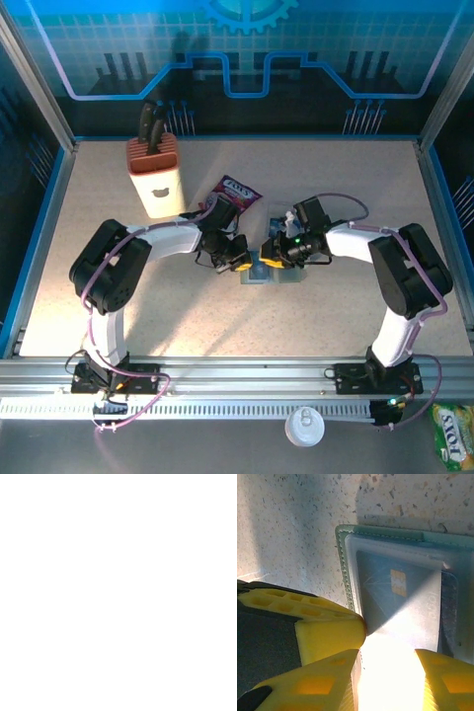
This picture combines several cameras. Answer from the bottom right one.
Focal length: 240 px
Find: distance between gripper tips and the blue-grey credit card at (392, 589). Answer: About 0.029 metres.
